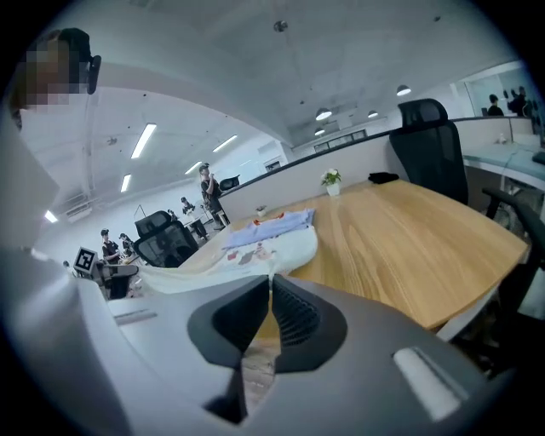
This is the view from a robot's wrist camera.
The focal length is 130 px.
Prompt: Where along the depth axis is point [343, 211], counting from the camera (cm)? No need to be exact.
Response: It's about 48cm away.

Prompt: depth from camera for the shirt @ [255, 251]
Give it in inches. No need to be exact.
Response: Roughly 18in from the viewpoint.

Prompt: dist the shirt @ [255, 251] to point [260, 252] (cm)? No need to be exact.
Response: 2cm

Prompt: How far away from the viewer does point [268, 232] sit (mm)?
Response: Depth: 570mm.

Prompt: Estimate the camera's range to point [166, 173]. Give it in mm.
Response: Close to 4921mm.

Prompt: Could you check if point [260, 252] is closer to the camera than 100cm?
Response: Yes

